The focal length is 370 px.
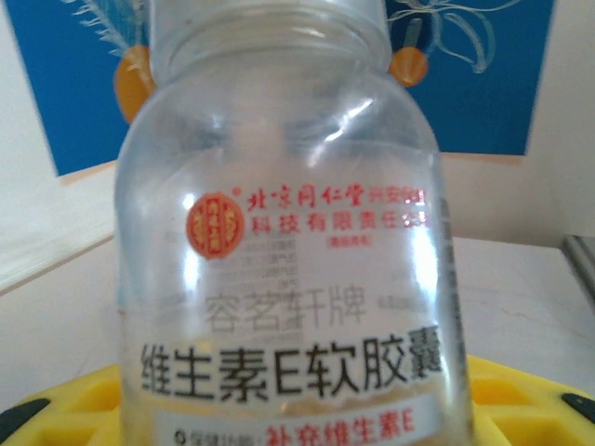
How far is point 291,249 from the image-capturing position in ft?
0.162

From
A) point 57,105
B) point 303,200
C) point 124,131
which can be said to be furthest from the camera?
point 124,131

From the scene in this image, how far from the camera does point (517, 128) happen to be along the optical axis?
555 millimetres

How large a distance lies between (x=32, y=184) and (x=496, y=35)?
0.710 m

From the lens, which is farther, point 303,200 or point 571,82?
point 571,82

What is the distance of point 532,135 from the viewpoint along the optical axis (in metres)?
0.550

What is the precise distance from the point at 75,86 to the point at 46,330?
38.5 cm

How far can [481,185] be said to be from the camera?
1.983ft

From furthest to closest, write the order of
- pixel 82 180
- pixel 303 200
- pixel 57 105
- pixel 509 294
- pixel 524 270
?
pixel 82 180
pixel 57 105
pixel 524 270
pixel 509 294
pixel 303 200

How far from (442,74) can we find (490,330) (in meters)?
0.394

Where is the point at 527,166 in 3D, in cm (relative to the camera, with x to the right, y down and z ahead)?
(36.0, -8.7, 56.9)

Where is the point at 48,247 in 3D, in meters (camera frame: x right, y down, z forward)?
(-0.385, 0.039, 0.559)

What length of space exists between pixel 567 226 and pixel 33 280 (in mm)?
822

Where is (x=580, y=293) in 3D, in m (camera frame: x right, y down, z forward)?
(0.340, 0.085, 0.435)

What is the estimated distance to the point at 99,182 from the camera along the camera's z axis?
636 mm

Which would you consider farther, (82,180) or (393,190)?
(82,180)

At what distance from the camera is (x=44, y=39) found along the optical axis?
53.0 cm

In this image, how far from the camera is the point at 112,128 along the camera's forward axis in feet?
2.137

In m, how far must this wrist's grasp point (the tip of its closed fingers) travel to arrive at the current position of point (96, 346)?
0.377

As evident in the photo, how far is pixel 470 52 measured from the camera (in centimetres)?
54.4

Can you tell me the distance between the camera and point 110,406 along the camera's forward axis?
67 millimetres

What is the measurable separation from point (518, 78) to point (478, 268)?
28.8 cm

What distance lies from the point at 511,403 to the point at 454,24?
0.611 metres

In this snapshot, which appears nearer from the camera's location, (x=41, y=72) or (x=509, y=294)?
(x=509, y=294)

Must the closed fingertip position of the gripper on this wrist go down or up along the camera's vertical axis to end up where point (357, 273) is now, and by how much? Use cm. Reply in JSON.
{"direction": "up", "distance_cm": 2.8}

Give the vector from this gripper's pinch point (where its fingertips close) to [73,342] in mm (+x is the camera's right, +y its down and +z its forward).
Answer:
(-246, 96, 301)

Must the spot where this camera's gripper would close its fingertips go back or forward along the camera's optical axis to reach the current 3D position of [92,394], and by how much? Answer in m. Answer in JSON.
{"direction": "back", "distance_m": 0.029}
